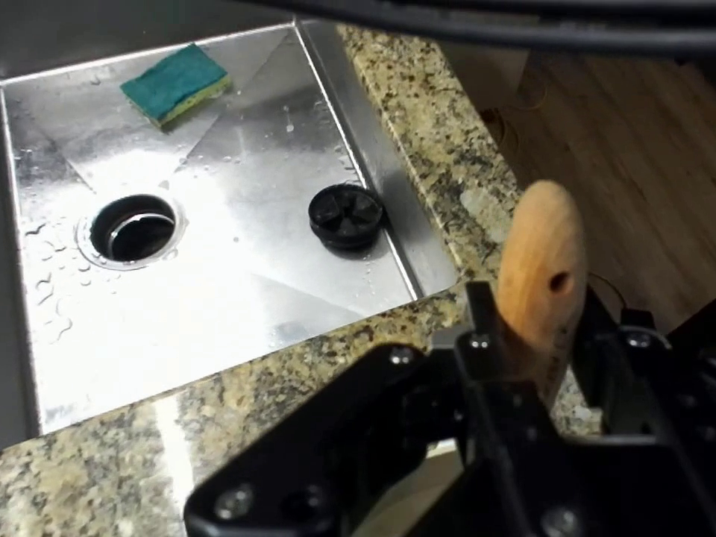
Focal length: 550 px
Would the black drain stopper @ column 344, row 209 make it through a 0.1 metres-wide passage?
yes
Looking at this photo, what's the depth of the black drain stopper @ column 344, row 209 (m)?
0.632 metres
